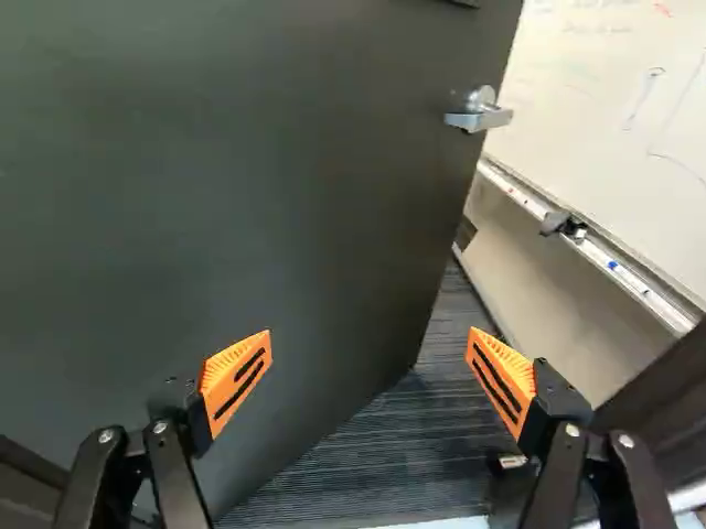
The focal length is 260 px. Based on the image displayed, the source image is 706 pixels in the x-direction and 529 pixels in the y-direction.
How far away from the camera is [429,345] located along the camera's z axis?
49.79 inches

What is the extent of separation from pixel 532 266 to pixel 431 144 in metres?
0.966

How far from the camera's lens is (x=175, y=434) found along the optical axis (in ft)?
0.327

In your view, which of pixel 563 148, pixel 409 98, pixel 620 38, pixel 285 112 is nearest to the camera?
pixel 285 112

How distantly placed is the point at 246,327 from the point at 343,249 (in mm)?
224

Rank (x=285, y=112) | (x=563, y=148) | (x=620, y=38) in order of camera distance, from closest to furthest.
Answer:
(x=285, y=112), (x=620, y=38), (x=563, y=148)

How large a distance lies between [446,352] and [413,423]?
382 millimetres

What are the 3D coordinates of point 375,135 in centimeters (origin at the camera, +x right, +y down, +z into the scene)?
(2.1, -22.4, 41.4)

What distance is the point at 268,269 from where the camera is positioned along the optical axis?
42.3 cm

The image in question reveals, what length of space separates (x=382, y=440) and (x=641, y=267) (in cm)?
93.6

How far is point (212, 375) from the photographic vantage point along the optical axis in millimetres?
128

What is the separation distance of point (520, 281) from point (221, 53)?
1377 mm

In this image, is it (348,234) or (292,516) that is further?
(292,516)

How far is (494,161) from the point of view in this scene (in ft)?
4.176

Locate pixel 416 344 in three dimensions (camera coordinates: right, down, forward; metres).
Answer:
(0.212, 0.268, 1.023)

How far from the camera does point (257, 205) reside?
358 mm

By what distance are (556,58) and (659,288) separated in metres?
0.840

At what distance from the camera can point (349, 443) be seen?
927mm

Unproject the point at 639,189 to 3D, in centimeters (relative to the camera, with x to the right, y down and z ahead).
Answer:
(70.5, -22.1, 64.7)

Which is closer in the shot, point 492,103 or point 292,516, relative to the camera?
point 492,103

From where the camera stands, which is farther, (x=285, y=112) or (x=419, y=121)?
(x=419, y=121)

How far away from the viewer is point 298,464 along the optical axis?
2.858 ft

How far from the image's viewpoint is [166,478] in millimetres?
84
